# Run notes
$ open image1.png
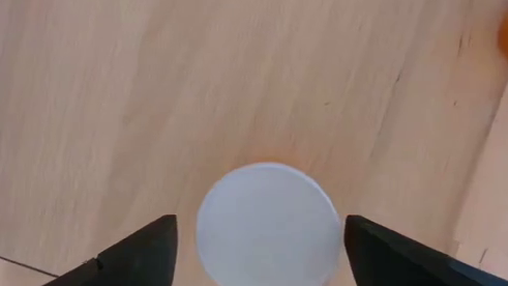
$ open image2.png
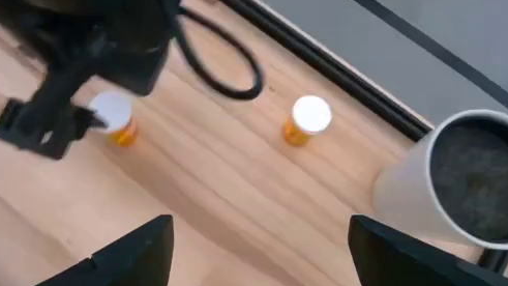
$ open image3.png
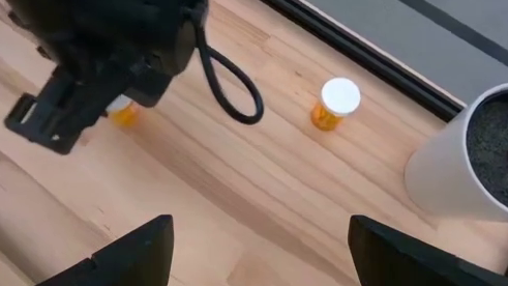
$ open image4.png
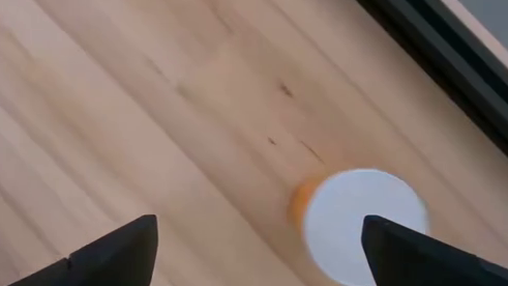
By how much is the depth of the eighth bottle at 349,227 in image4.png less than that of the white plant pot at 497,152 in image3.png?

19.2 cm

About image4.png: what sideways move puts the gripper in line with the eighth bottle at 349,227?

3.2 cm to the right

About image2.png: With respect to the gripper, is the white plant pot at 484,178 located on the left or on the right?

Right

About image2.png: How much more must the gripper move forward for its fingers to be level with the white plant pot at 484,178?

Approximately 19.8 cm

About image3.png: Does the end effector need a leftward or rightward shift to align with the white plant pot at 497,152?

Right

